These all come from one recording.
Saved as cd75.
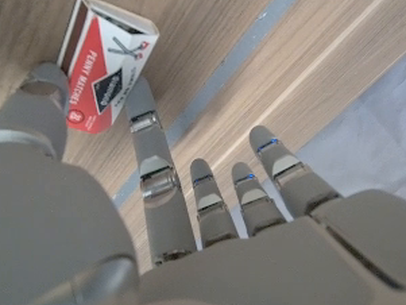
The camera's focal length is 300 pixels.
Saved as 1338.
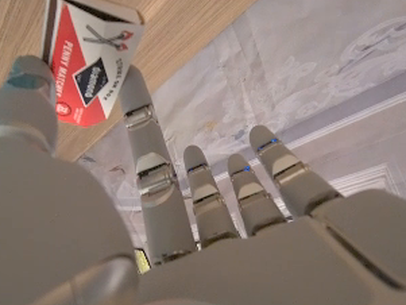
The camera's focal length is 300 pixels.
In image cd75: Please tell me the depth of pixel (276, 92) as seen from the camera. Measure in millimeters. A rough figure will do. 270 mm
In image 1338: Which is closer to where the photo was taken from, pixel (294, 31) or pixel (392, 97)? pixel (392, 97)
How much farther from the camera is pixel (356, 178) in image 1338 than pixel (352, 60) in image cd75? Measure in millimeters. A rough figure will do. 98 mm
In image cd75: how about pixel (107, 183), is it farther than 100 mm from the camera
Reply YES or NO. YES
